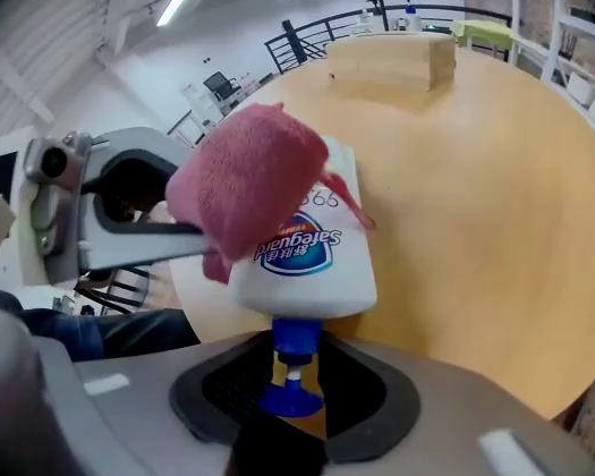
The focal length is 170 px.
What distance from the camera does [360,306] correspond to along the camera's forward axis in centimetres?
8.5

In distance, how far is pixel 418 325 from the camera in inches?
3.30

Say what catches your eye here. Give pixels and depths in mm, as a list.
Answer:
- cloth (247, 180): 63 mm
- labelled bottle (307, 263): 92 mm

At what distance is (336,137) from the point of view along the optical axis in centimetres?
19.1

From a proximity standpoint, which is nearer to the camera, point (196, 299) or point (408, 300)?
point (408, 300)

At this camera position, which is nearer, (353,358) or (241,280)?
(353,358)

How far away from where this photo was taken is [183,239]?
0.286 feet

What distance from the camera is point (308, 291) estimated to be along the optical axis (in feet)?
0.283

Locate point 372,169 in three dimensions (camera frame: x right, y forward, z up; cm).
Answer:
(7.0, 14.9, 6.5)

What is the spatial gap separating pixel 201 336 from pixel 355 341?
0.164m

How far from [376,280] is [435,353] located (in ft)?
0.197

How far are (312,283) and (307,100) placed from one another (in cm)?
34.3

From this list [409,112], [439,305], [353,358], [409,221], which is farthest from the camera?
[409,112]

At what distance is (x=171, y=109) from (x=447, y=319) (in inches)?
167.98

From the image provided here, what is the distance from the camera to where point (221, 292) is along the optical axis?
0.166 meters

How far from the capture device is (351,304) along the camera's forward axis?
0.085 m

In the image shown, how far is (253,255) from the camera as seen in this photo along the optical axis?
99 millimetres

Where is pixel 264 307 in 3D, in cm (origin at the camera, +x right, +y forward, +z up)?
(-1.9, 9.1, -3.9)
